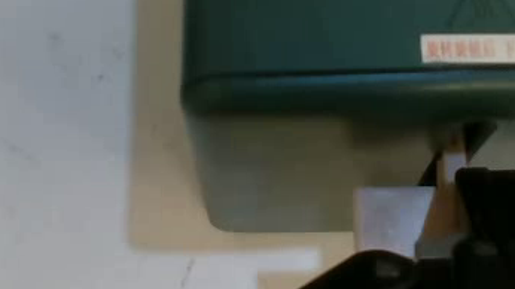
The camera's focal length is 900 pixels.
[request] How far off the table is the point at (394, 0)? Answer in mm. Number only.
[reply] 159
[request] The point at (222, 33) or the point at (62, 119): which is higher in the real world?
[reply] point at (222, 33)
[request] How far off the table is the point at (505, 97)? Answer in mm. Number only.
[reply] 156
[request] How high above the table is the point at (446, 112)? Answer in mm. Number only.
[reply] 151
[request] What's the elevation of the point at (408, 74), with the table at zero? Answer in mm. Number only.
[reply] 158
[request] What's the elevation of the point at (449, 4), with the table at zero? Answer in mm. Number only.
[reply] 159
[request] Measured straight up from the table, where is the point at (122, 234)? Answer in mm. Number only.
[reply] 0
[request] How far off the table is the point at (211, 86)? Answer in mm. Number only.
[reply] 155
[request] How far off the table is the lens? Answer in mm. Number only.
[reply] 330
